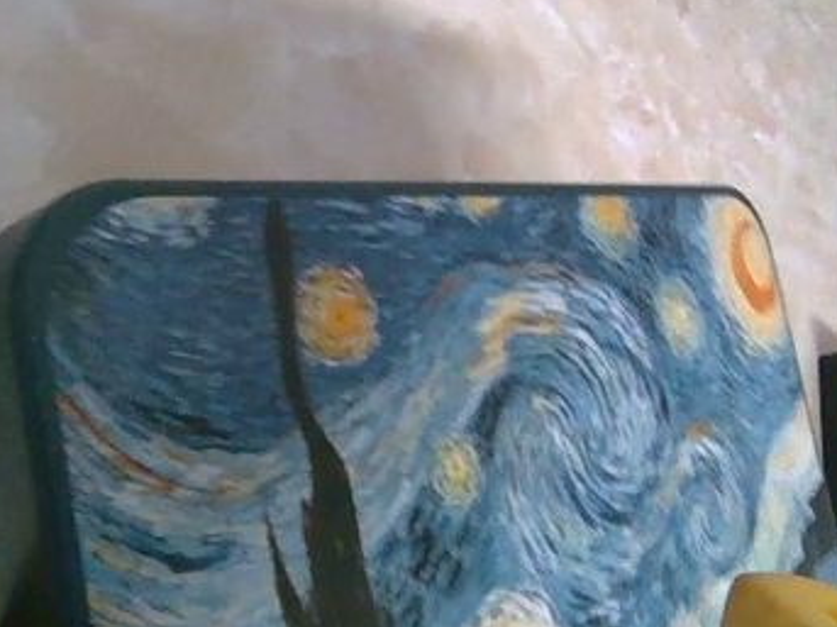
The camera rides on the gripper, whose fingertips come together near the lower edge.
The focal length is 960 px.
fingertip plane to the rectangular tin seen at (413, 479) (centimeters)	3
